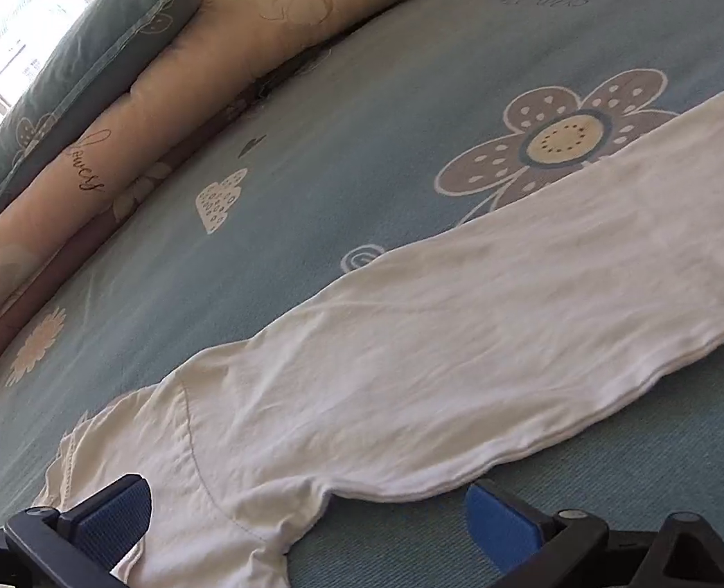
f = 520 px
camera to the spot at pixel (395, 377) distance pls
9 inches.
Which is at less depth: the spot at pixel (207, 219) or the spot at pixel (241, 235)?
The spot at pixel (241, 235).
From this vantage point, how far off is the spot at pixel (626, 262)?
8 inches.
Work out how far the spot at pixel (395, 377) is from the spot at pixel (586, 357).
3 inches.
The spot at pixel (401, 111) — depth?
16 inches.
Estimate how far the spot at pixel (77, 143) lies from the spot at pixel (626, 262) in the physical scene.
32 inches.
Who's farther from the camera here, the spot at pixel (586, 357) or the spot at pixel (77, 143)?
The spot at pixel (77, 143).
